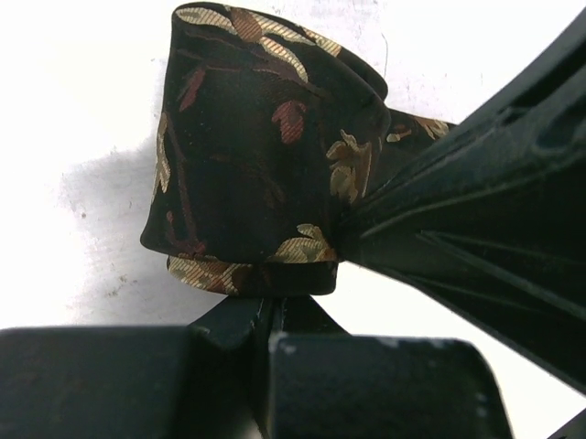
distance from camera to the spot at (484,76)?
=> Approx. 7.8 inches
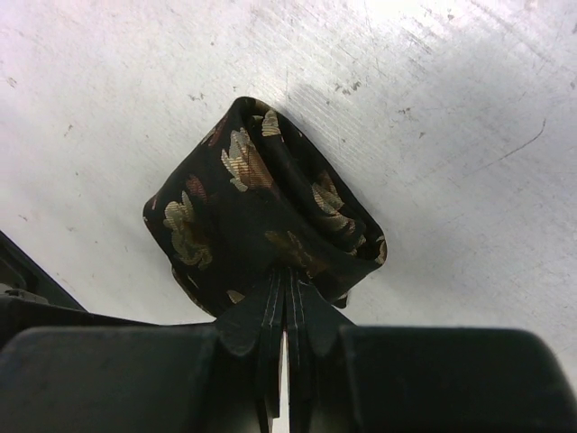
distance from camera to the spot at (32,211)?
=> Approx. 10.7 inches
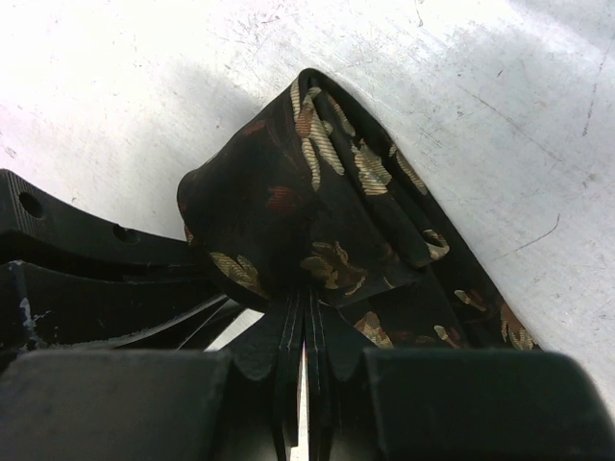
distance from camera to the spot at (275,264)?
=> Approx. 5.2 inches
